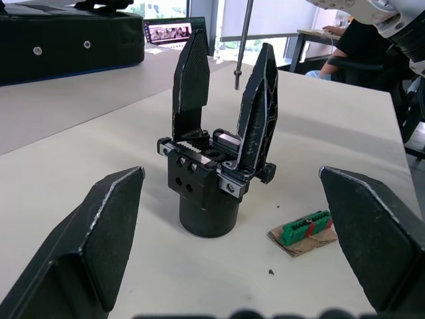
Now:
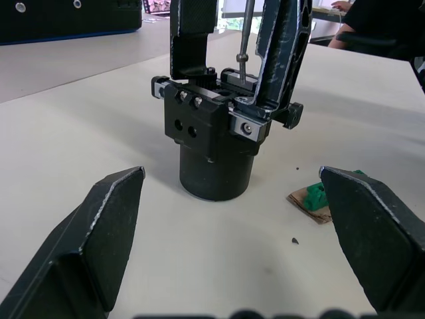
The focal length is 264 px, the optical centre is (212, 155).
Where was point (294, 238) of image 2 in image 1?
[271, 269]
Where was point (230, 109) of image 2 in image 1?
[218, 171]
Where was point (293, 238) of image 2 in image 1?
[270, 270]
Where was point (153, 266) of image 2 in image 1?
[158, 294]
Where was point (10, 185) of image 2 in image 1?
[42, 226]
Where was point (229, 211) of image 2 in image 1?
[219, 246]
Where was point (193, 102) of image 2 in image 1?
[190, 166]
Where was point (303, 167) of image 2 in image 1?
[282, 205]
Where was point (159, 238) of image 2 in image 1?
[162, 271]
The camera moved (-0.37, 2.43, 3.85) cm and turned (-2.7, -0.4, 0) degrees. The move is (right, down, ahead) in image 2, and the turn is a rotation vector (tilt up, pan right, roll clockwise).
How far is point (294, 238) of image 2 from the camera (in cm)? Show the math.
In image 1: (271, 269)
Lens distortion: small
Without the rotation = (271, 269) rotated by (2.7, 0.4, 0) degrees = (272, 255)
Parallax in x = 272 - 294 = -22 px
Pixels from centre = 272 - 212 = 60 px
Depth = (focal length * move right - pixels from centre * move ahead) / parallax = (264 * (-0.37) - 60 * 3.85) / (-22) = (-97.68 - 231) / (-22) = -328.68 / (-22) = 14.9 cm
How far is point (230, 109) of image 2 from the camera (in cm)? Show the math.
In image 1: (218, 171)
Lens distortion: small
Without the rotation = (218, 171) rotated by (2.7, 0.4, 0) degrees = (220, 159)
Parallax in y = 159 - 109 = 50 px
Pixels from centre = 159 - 155 = 4 px
Depth = (focal length * move down - pixels from centre * move ahead) / parallax = (264 * 2.43 - 4 * 3.85) / 50 = (641.52 - 15.4) / 50 = 626.12 / 50 = 12.5 cm
